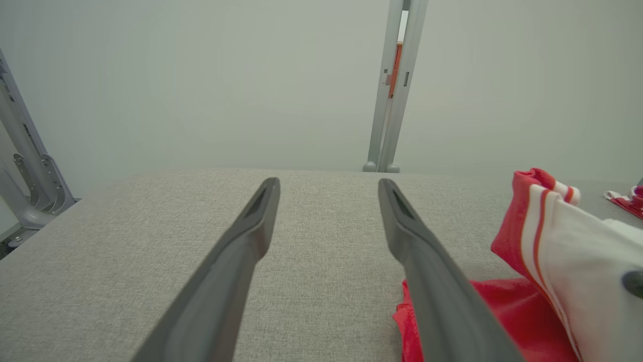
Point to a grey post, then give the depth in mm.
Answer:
[394,85], 631 mm

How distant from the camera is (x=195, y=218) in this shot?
296mm

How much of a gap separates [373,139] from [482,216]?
42.1cm

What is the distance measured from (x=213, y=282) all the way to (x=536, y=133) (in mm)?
909

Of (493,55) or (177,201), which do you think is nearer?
(177,201)

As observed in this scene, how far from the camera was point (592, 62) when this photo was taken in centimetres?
59.1

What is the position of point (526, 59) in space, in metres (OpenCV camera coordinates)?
(0.508, -0.283, 0.589)

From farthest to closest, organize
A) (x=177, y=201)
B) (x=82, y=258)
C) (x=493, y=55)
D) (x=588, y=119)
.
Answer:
(x=588, y=119), (x=493, y=55), (x=177, y=201), (x=82, y=258)

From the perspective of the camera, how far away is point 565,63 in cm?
59.3

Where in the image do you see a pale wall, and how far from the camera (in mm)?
[151,75], 613 mm

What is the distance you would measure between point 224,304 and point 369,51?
642mm

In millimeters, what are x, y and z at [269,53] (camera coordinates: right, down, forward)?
(-127, -292, 593)

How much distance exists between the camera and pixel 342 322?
0.641ft

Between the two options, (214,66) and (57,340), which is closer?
(57,340)

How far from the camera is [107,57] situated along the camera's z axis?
1.925 ft

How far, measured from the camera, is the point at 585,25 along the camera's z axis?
54.9 cm

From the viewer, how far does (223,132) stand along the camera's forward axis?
0.694 meters

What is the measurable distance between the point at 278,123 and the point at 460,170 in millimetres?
563

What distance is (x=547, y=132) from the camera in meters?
0.687
